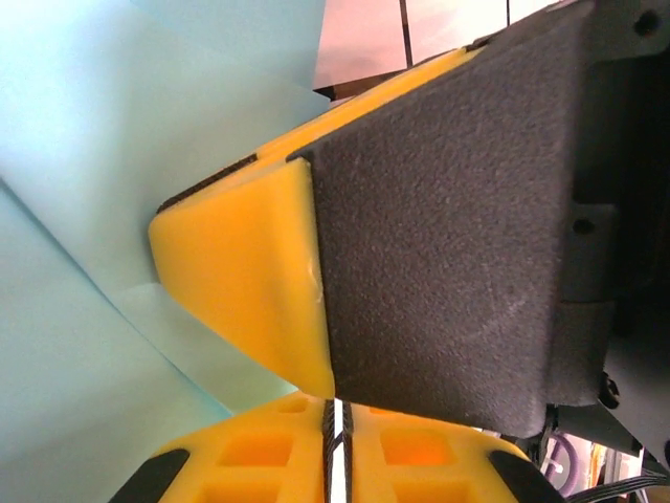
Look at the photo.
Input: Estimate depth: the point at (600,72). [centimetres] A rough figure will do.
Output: 5 centimetres
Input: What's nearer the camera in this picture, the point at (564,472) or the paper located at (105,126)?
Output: The paper located at (105,126)
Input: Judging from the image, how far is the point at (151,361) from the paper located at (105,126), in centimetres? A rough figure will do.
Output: 4 centimetres
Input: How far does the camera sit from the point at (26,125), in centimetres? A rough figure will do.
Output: 6 centimetres
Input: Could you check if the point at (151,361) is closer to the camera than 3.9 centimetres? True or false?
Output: False
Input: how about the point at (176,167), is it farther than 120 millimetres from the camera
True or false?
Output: False
